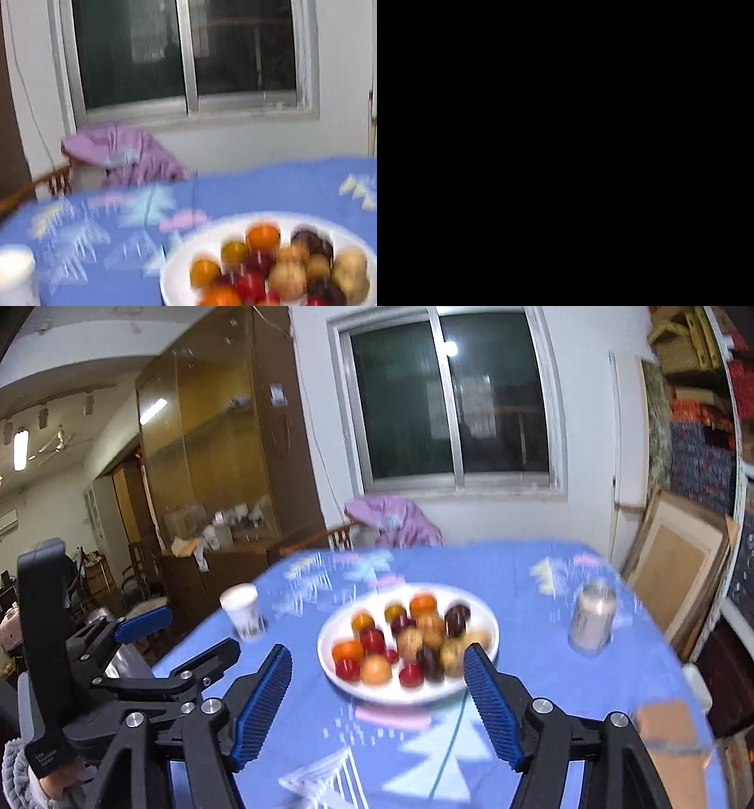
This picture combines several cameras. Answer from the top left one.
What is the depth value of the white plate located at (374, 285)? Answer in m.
0.32
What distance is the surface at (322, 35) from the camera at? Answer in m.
1.44
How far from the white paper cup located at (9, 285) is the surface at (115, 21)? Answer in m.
1.45
